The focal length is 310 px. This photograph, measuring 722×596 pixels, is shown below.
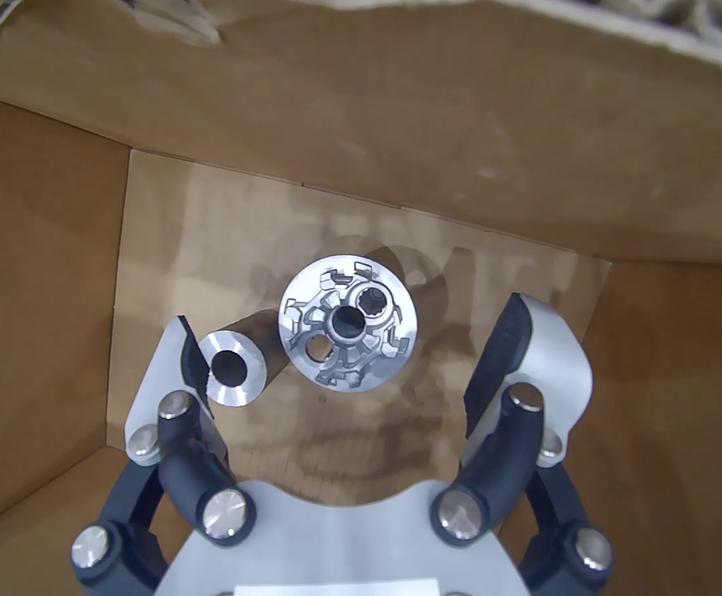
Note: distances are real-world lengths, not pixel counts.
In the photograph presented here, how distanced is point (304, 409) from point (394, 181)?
0.150 meters

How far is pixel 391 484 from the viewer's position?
0.201m

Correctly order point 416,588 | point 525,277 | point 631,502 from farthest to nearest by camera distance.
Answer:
1. point 525,277
2. point 631,502
3. point 416,588

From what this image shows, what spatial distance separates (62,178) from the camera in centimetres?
14.9

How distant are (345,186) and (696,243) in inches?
5.02

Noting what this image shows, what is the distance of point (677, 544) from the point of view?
89 mm

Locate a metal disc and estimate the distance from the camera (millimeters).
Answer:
[316,331], 127 millimeters

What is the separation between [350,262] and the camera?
4.69 inches

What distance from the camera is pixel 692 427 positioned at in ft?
0.316

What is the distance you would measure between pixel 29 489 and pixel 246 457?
0.424ft

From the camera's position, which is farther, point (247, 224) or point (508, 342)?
point (247, 224)

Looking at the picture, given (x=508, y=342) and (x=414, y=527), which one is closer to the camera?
(x=414, y=527)

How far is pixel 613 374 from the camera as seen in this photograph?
0.463 feet

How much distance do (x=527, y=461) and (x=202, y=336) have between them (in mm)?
191

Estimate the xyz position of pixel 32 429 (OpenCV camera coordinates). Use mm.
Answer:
(-190, 77, 171)

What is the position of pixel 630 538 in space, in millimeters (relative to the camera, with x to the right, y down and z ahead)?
(95, 85, 106)

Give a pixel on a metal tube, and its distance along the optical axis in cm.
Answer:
(234,368), 15.0 cm

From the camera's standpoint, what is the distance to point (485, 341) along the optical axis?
0.177 metres

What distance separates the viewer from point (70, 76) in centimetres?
7.1
